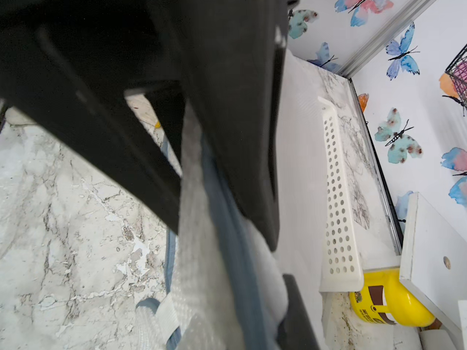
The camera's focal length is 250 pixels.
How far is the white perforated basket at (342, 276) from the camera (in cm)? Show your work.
Actual span ~ 27.0 cm
Edges: (340, 132), (341, 291)
Apparent span = sqrt((341 - 340)**2 + (291 - 132)**2) = 159 px
Distance = focal length * actual span / apparent span = 250 * 27.0 / 159 = 42.5 cm
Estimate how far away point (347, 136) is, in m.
0.659
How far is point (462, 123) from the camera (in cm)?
54.2
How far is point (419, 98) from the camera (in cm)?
62.9
